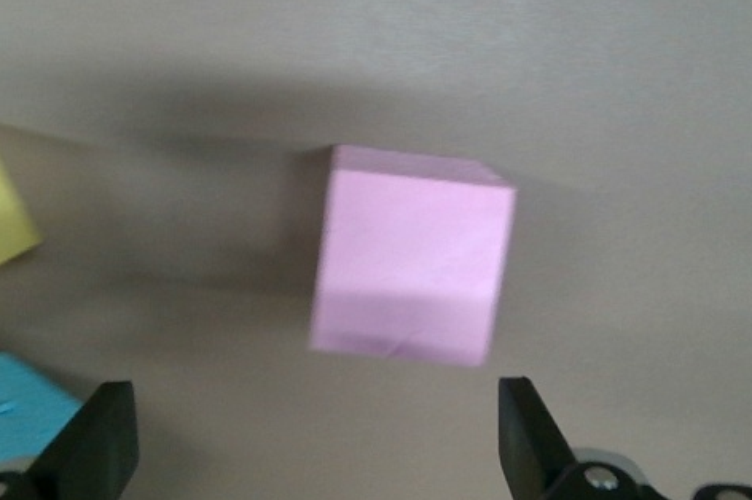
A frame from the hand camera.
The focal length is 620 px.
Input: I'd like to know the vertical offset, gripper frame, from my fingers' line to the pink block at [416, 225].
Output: Up 3.5 centimetres
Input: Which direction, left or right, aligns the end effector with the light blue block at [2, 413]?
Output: Left
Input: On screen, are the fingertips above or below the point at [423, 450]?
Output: Above
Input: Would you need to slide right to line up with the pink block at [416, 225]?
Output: Yes
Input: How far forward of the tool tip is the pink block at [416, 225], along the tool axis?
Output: Approximately 4.6 centimetres
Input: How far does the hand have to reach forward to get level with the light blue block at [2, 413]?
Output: Approximately 7.8 centimetres
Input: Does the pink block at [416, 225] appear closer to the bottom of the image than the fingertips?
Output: No
